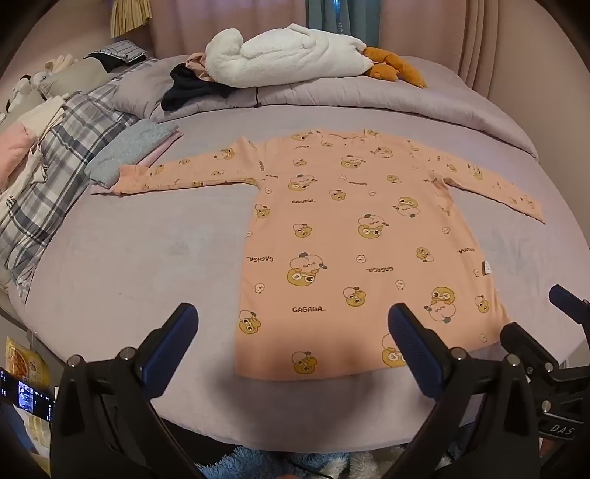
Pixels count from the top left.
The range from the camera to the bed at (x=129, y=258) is 29.7 cm.
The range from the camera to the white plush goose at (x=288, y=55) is 46.3 cm.
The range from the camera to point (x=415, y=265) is 26.1 cm.
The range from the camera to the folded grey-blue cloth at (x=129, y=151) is 41.3 cm.
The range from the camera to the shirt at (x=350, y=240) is 29.1 cm.
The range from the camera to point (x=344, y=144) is 43.4 cm.
